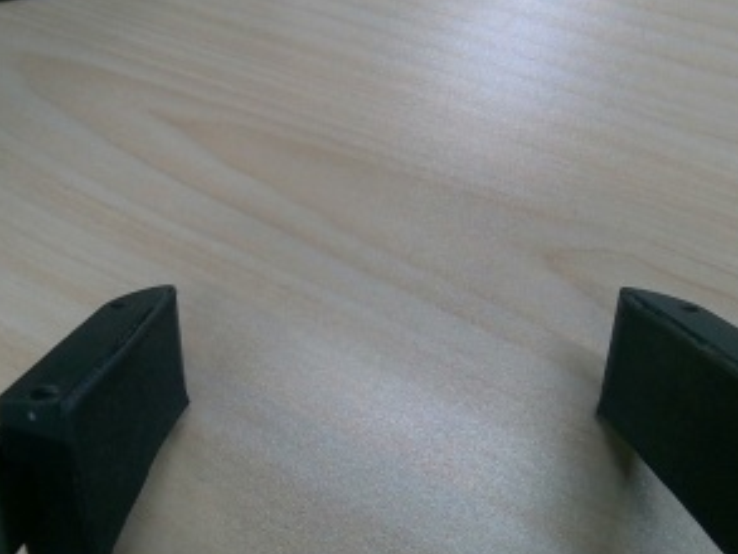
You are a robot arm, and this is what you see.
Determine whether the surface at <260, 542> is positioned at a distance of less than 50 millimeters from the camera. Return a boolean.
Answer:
False
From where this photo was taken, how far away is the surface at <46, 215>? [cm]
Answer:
About 12 centimeters from the camera.
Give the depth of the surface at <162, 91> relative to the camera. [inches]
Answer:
Maybe 6 inches.
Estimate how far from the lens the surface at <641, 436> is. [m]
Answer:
Depth: 0.08 meters.
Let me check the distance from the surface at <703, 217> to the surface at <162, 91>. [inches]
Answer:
Best guess: 5 inches.
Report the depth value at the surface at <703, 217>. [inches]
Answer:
Roughly 5 inches.
